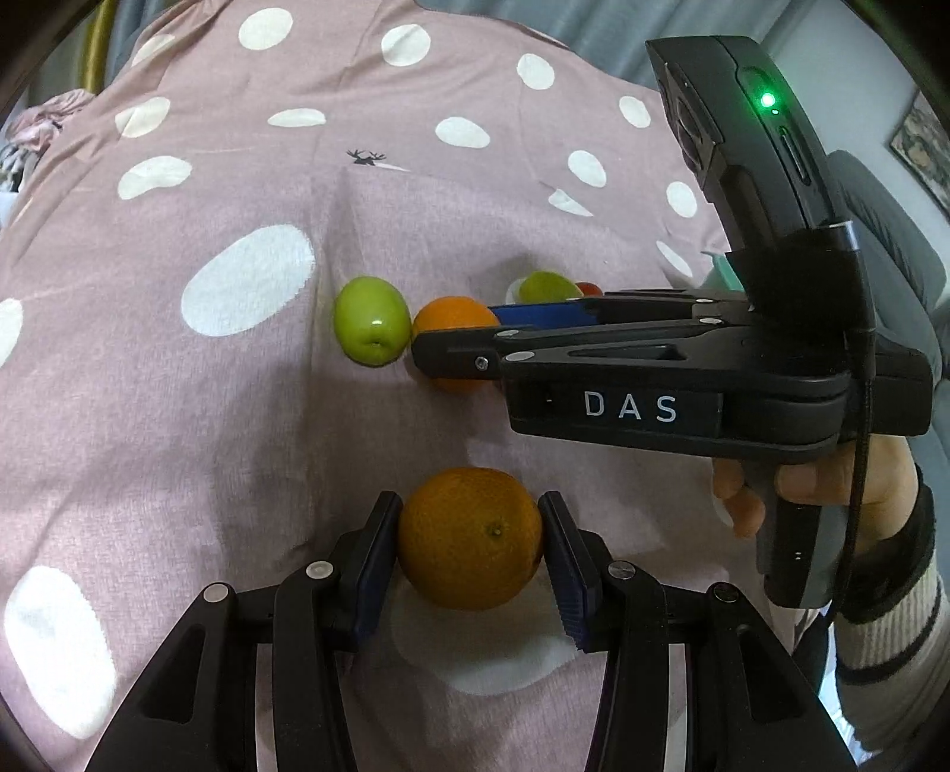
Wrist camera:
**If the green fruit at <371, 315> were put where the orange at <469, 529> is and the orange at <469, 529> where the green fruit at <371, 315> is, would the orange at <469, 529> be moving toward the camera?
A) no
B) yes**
A)

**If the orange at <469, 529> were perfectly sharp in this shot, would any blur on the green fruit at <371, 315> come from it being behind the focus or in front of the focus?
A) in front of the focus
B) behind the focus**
B)

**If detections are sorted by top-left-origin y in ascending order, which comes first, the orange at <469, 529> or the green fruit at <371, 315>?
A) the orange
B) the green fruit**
B)

